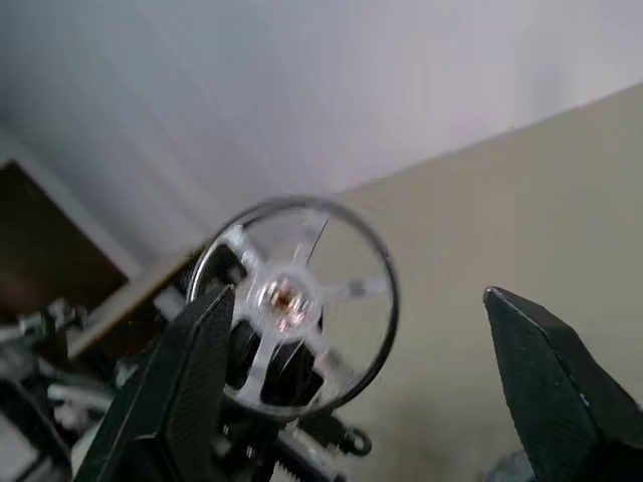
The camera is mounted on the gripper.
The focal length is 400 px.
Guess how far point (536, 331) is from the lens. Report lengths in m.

0.079

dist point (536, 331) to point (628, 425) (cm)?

2.1

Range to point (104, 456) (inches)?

2.4

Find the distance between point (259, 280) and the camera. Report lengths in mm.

129

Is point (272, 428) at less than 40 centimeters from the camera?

yes

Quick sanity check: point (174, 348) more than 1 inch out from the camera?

yes

